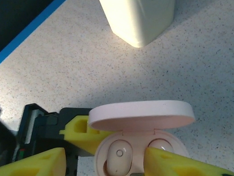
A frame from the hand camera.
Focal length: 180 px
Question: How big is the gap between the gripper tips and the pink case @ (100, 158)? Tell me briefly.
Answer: The Euclidean distance from the gripper fingertips to the pink case @ (100, 158) is 2.1 cm.

